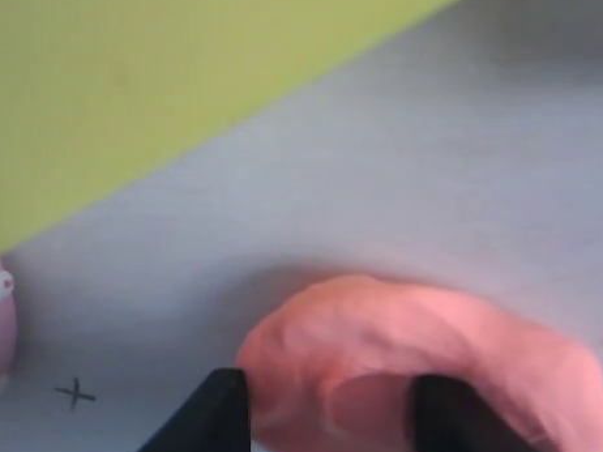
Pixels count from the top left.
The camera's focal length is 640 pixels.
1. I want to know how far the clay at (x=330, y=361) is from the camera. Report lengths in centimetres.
12 centimeters.
